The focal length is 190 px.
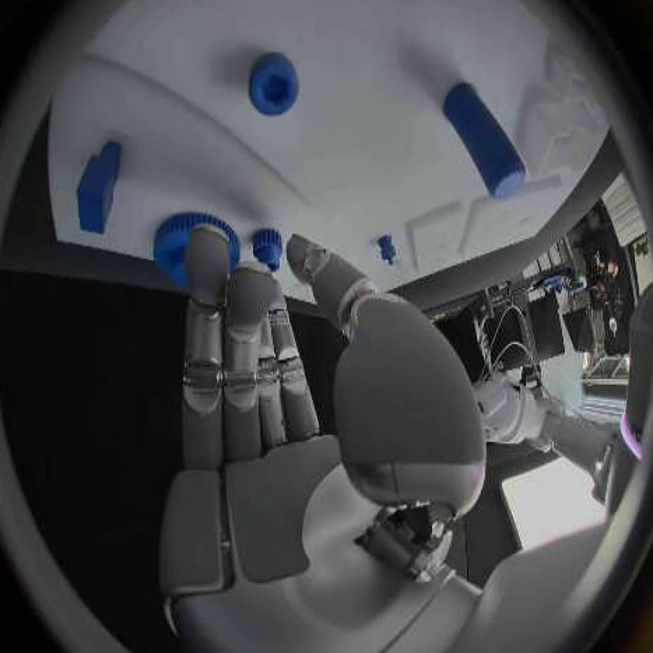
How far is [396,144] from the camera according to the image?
0.073 metres

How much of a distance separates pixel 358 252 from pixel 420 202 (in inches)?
2.78

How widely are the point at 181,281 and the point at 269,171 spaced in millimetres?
84

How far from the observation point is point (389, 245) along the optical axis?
15.7 cm

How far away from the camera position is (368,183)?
0.097m

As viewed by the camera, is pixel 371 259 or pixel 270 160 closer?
pixel 270 160

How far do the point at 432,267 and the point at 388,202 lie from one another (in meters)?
0.172

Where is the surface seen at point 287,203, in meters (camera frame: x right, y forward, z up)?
(-0.024, 0.105, 0.060)

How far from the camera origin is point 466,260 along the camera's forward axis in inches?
10.34

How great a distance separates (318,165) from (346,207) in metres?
0.040

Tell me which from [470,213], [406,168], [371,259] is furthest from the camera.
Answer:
[371,259]

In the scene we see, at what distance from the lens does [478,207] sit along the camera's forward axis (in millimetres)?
125

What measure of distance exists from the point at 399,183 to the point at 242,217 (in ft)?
0.327

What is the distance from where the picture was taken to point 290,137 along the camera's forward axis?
0.202 feet

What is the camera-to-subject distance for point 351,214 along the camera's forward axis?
0.126 meters

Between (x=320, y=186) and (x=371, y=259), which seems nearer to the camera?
(x=320, y=186)

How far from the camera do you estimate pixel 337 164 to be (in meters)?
0.080

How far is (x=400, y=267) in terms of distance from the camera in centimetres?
23.0

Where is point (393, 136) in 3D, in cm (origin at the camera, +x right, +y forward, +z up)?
(3.2, 6.8, 7.1)

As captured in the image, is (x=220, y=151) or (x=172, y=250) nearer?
(x=220, y=151)

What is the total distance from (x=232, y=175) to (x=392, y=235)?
13.5 cm

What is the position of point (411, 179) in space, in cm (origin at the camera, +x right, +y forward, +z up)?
(5.4, 9.8, 7.4)

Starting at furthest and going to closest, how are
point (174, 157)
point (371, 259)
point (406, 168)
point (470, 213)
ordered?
point (371, 259) > point (470, 213) > point (406, 168) > point (174, 157)
